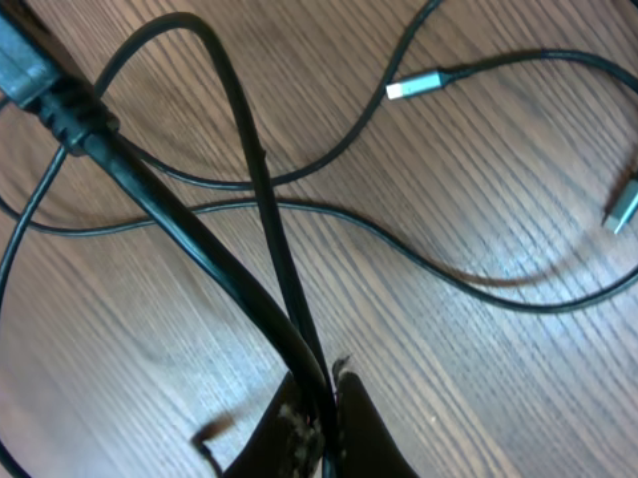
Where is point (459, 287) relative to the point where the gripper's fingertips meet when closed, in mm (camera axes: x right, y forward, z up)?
(78, 146, 7)

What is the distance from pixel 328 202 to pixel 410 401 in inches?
5.10

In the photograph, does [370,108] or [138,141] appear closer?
[370,108]

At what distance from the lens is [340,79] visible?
0.244m

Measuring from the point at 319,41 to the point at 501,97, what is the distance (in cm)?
10.5

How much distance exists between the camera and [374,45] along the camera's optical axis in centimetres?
23.7

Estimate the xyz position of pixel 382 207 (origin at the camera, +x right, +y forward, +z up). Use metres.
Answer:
(0.036, 0.248, 0.018)

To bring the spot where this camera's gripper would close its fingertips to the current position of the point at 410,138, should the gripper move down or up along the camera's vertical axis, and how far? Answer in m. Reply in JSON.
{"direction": "up", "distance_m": 0.090}

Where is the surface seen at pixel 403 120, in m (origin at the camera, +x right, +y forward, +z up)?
(0.047, 0.239, 0.066)

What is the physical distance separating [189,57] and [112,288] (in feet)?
0.528

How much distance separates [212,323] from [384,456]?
0.238 metres

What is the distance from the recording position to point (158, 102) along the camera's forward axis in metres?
0.272

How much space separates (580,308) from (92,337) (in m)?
0.313

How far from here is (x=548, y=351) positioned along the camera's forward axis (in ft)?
0.774

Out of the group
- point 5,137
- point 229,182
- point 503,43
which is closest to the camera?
point 503,43

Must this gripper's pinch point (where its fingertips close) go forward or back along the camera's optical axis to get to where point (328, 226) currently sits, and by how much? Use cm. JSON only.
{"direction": "forward", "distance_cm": 16.1}

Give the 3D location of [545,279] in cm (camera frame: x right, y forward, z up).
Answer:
(12.4, 23.2, -2.2)

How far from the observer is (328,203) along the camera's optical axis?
0.836ft

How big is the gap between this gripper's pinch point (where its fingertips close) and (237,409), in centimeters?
21.4

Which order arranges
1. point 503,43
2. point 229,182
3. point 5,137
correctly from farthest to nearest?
point 5,137, point 229,182, point 503,43

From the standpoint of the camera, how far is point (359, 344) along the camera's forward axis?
26.1 centimetres

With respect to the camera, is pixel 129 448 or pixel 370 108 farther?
pixel 129 448

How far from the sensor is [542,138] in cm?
22.3

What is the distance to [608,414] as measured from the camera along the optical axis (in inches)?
9.17

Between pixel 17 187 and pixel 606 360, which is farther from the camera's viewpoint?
pixel 17 187

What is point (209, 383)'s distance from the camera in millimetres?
288

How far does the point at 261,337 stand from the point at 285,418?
211mm
